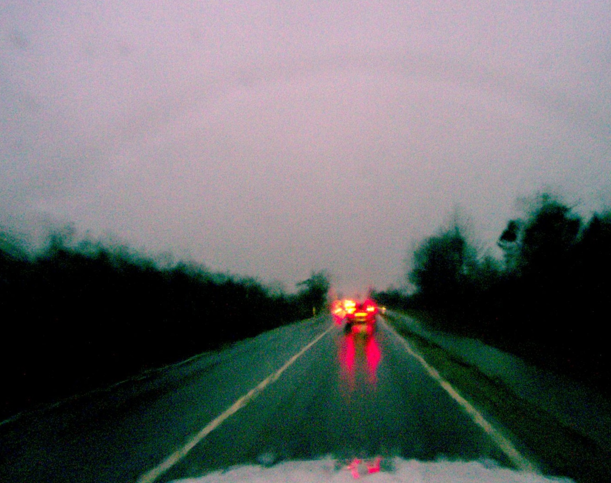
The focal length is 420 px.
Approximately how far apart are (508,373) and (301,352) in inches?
232

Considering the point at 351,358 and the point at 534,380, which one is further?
the point at 351,358

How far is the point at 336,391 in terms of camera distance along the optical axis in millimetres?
6873

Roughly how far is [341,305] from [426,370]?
11605 millimetres

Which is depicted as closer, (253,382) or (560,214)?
(253,382)

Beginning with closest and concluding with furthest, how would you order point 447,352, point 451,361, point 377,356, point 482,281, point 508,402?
point 508,402
point 451,361
point 447,352
point 377,356
point 482,281

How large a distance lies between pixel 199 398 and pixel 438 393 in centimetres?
385

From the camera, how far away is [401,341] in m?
15.6

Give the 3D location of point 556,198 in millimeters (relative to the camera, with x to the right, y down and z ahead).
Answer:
(15771, -2641, 25465)

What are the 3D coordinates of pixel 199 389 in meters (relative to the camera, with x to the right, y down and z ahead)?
(-1.94, 2.72, 7.84)

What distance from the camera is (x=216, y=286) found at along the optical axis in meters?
37.6

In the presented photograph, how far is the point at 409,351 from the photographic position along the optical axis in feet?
40.0

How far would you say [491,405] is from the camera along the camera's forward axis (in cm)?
588

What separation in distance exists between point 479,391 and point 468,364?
3553mm

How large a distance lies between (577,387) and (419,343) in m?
7.83

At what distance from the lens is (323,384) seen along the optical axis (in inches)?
297

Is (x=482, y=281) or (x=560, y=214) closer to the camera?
(x=560, y=214)

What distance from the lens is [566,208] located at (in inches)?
1031

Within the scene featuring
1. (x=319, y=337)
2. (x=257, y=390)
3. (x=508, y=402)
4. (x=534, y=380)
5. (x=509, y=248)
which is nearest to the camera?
(x=508, y=402)

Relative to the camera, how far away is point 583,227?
19.2 m

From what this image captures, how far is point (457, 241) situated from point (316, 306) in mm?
18957

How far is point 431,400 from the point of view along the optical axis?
5.99m

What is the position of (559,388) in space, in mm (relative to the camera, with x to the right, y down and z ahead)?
(4770, 2704, 7199)
